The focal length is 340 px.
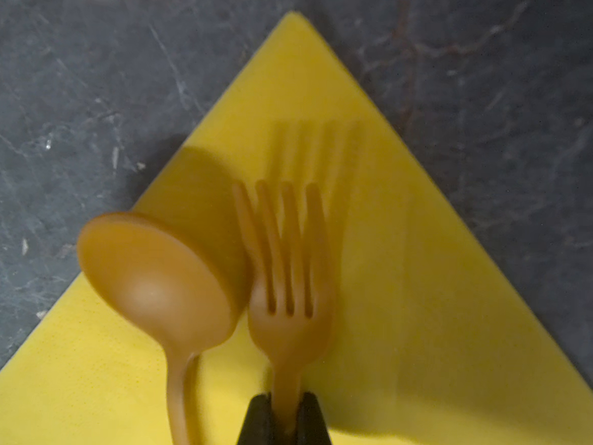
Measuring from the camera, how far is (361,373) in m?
0.09

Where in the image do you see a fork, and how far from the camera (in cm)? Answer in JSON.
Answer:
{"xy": [290, 276], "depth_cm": 8.2}

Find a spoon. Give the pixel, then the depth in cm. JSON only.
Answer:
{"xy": [161, 286], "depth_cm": 8.1}

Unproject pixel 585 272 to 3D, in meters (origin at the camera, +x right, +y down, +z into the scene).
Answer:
(0.059, 0.010, 0.072)

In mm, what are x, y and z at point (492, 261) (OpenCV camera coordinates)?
(42, 8, 75)

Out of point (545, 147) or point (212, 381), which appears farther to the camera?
point (212, 381)

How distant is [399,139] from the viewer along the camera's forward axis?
71mm

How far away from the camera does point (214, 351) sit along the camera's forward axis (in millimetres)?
98

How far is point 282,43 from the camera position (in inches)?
2.76

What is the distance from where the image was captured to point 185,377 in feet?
0.32

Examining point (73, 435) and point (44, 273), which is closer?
point (44, 273)

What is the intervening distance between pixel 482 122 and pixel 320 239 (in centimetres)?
3.9

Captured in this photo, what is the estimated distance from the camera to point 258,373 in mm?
97

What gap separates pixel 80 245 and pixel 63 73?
0.136 feet

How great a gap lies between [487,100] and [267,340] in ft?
0.23

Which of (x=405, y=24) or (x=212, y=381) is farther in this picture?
(x=212, y=381)

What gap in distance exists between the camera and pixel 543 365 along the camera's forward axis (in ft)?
0.26

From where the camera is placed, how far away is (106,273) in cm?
8.2
